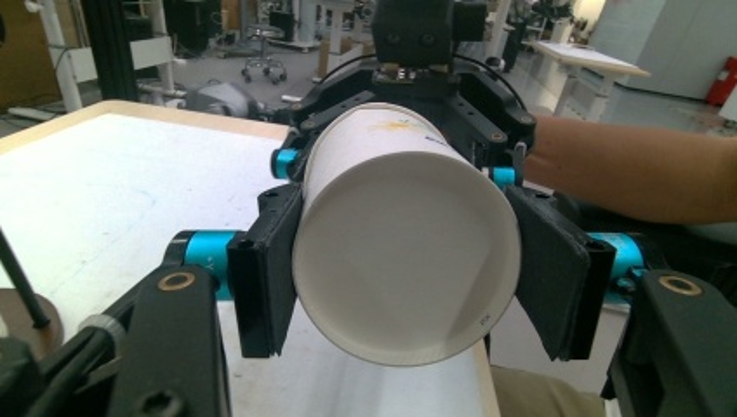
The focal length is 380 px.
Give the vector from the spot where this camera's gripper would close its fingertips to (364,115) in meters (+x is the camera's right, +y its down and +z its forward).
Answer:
(-0.011, -0.040, 0.017)

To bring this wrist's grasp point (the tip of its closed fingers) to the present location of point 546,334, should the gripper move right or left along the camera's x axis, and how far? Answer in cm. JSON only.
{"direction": "right", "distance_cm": 2.7}

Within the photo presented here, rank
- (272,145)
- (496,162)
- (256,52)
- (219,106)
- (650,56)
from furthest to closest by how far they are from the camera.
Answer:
(650,56) → (256,52) → (219,106) → (272,145) → (496,162)

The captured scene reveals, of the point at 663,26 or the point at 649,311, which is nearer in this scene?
the point at 649,311

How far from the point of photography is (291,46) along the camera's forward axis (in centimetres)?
457.2

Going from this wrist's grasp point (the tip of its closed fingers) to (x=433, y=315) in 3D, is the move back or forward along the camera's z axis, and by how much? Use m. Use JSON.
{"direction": "back", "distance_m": 0.027}

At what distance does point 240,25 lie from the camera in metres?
4.249

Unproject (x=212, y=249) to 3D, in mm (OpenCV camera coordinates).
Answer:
(-33, 9, 79)

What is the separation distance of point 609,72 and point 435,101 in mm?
3151

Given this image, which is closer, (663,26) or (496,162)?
(496,162)

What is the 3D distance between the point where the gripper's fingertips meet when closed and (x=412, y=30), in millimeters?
124

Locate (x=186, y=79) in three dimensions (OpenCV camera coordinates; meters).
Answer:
(-1.423, -1.012, 2.932)

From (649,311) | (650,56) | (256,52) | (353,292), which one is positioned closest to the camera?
(649,311)

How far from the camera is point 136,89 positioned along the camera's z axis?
1.277m

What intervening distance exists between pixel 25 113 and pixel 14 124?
0.095 metres

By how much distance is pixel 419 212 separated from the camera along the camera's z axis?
8.0 cm

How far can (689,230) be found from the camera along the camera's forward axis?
329 millimetres

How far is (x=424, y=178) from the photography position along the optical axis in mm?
77

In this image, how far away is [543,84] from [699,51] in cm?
173.4

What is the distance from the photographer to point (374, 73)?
0.216 meters

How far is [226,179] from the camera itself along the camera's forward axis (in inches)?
17.15

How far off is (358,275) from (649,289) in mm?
54

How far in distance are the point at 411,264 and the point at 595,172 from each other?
30.0 centimetres

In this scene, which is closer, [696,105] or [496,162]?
[496,162]

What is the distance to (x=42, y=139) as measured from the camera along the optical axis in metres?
0.459

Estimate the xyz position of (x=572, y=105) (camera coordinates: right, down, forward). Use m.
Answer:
(1.922, -0.975, 3.537)

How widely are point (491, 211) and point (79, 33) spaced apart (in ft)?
8.055
